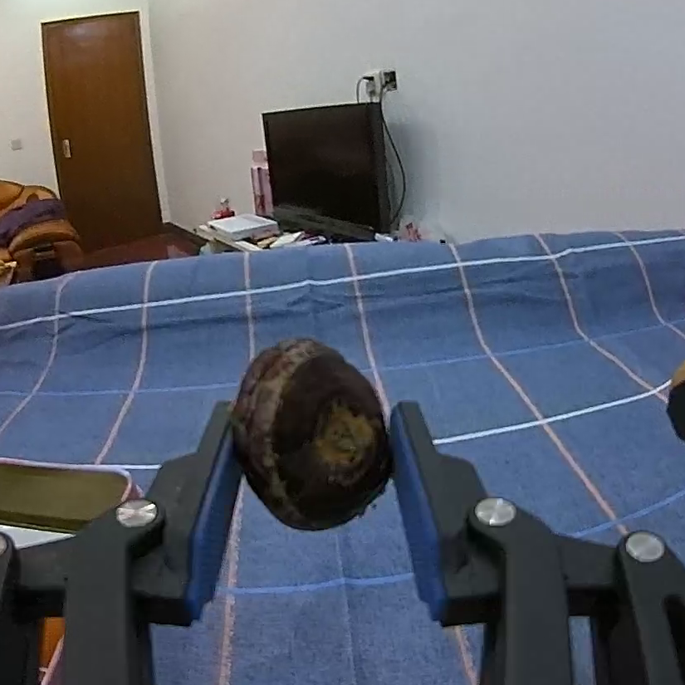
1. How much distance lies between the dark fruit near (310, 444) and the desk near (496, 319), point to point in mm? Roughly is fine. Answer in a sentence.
The dark fruit and the desk sit about 329 mm from each other.
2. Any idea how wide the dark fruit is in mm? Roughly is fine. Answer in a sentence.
The estimated width of the dark fruit is 34 mm.
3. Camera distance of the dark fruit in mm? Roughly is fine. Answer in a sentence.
Relative to the camera, the dark fruit sits at a depth of 101 mm.
